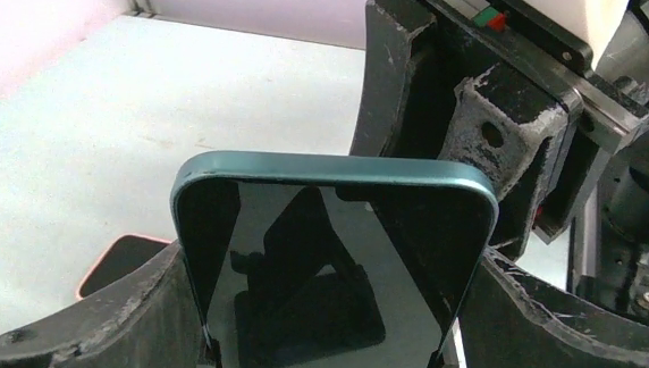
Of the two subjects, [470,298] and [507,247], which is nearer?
[470,298]

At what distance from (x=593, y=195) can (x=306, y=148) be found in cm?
29.2

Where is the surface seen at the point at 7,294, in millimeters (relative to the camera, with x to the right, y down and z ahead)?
(-274, 96, 432)

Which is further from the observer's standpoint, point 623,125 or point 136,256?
point 136,256

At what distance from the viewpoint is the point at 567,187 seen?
5.95 inches

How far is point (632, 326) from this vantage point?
0.251ft

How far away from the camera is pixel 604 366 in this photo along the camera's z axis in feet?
0.184

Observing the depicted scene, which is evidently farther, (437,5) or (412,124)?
(412,124)

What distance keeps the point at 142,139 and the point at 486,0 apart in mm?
512

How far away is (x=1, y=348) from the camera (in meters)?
0.069

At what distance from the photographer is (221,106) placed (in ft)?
1.991

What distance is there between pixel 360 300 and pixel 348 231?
2.3 centimetres

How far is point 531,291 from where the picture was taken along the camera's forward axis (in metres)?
0.093

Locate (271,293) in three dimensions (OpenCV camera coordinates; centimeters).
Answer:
(-1.2, 2.5, 11.2)

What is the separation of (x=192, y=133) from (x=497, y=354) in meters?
0.519

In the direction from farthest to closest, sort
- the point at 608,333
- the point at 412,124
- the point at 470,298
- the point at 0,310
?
the point at 0,310
the point at 412,124
the point at 470,298
the point at 608,333

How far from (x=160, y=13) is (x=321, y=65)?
15.08 inches

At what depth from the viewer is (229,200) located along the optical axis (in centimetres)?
9.4

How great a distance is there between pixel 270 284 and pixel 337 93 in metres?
0.517

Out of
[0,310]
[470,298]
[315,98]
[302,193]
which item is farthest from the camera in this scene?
[315,98]

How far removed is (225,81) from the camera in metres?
0.645

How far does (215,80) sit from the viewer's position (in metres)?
0.650

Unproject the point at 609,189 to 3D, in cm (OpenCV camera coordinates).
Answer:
(26.6, 0.5, 44.0)
